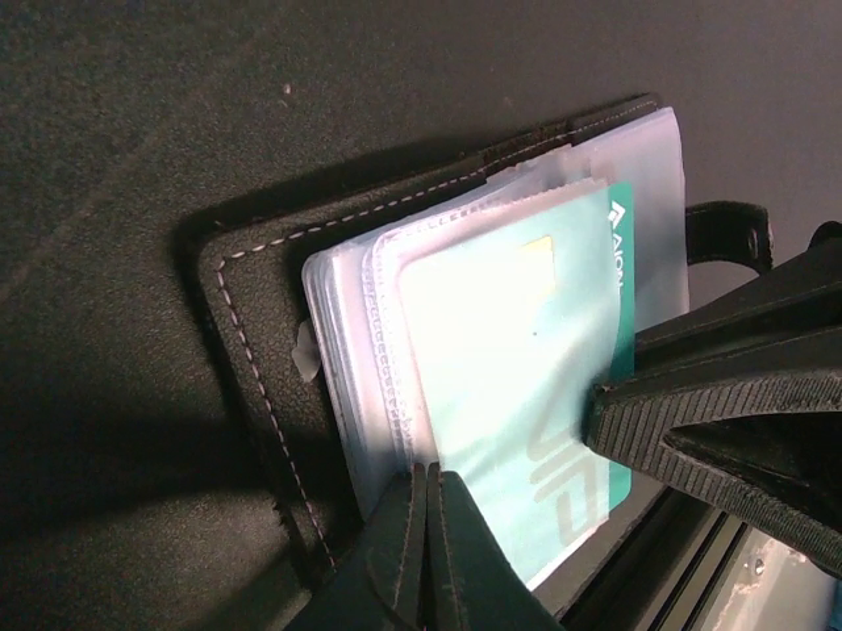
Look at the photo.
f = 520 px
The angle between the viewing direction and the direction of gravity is 44 deg.
